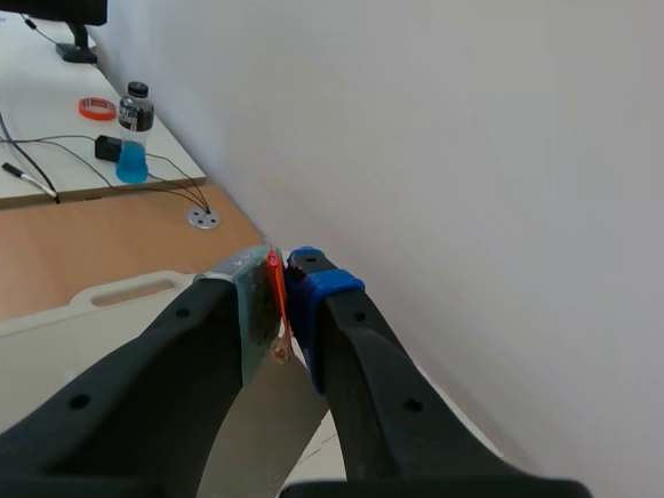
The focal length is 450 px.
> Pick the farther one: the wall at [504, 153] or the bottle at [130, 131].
bottle
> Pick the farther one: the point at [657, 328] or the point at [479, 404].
point at [479, 404]
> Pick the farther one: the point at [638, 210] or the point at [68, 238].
point at [68, 238]
